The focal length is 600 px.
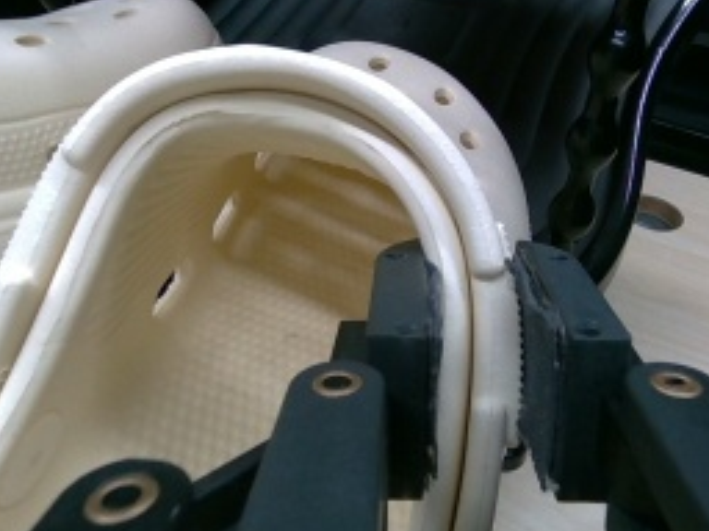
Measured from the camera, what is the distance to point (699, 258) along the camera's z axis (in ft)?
1.346

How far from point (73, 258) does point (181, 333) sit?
0.216ft

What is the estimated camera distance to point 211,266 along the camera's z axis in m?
0.187

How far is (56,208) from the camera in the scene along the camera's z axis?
114mm

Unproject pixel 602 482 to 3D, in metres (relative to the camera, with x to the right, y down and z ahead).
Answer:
(0.032, 0.028, 0.076)

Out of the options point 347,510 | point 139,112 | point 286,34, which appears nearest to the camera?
point 347,510

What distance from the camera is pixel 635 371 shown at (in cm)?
7.1

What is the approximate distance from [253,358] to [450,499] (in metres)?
0.107

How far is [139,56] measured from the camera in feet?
0.718

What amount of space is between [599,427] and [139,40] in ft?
0.679

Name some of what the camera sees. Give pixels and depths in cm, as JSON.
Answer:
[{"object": "cream clog", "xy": [477, 336], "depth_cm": 9.2}]

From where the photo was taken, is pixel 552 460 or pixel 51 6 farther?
pixel 51 6

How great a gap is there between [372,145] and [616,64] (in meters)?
0.099

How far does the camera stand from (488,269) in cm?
9.3

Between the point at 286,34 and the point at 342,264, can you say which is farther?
the point at 286,34

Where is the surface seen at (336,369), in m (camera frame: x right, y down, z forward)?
(-0.002, 0.013, 0.074)

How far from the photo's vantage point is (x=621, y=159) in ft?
0.749

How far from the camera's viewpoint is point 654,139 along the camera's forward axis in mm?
1104
